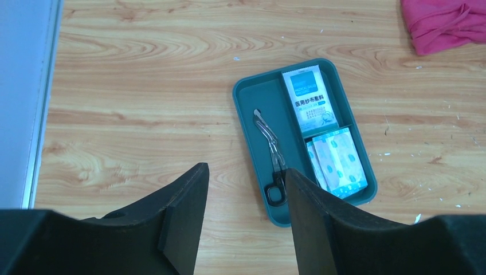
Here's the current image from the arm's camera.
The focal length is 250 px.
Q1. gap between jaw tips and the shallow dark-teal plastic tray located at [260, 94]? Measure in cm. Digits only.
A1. 25

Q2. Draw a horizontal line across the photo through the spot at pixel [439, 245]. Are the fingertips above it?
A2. yes

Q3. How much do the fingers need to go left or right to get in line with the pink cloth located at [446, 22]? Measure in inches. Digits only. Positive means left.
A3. -11

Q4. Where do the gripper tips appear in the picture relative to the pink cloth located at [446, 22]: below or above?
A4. below

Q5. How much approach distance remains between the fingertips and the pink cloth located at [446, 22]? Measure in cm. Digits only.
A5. 29

